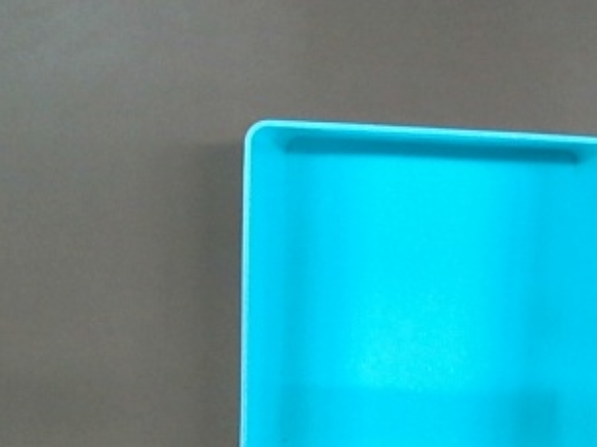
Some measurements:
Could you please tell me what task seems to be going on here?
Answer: The camera is looking down into a bright blue bin, perhaps to put something in it or take something out, but no action is clearly under way.
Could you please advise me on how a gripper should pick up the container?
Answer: It would be best to grip it gently but firmly by its rim and keep it level while lifting.
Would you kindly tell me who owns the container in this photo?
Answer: I'm sorry, but I can't tell who owns the container from a photo.
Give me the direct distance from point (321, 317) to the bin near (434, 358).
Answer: Somewhere around 3.4 inches.
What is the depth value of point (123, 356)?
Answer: Close to 22.4 inches.
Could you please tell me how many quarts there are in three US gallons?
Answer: There are 12 US quarts in three US gallons.
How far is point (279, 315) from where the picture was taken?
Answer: 21.0 inches or so.
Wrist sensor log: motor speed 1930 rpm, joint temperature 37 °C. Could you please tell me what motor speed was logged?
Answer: 1930 rpm.
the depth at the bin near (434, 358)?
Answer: The depth is 21.1 inches.
